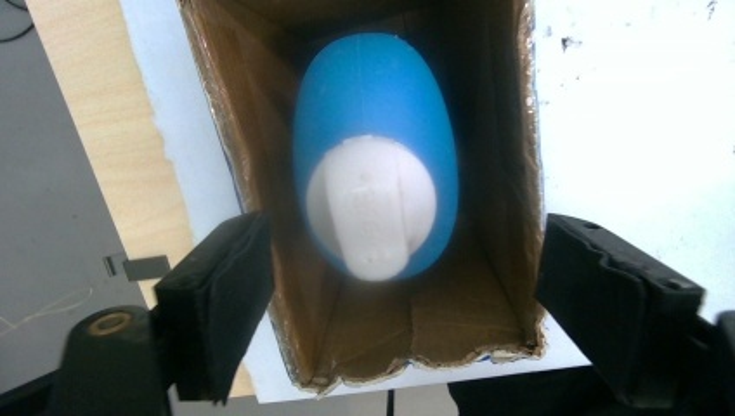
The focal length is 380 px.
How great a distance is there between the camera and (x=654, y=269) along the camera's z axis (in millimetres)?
68

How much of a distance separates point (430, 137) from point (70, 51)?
336mm

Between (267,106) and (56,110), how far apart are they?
1126 millimetres

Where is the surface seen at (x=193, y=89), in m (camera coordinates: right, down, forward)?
(-0.134, -0.092, 0.288)

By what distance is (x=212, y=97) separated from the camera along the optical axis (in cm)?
11.9

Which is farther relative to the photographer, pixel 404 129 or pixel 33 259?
pixel 33 259

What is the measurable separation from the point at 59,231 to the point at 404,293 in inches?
48.52

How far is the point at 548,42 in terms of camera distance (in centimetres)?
25.3

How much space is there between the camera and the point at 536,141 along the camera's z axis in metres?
0.12

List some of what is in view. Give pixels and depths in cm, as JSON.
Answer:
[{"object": "blue bottle", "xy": [373, 148], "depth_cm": 9.0}]

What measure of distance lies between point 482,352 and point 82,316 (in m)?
1.35

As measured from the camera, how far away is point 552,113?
0.868 ft

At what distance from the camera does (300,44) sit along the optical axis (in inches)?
8.93

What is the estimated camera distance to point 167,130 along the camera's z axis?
0.983ft

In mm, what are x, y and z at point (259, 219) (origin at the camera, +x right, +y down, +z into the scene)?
(-27, 3, 94)

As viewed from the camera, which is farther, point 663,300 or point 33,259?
point 33,259

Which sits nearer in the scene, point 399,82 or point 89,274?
point 399,82

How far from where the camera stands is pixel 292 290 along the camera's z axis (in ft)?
0.49
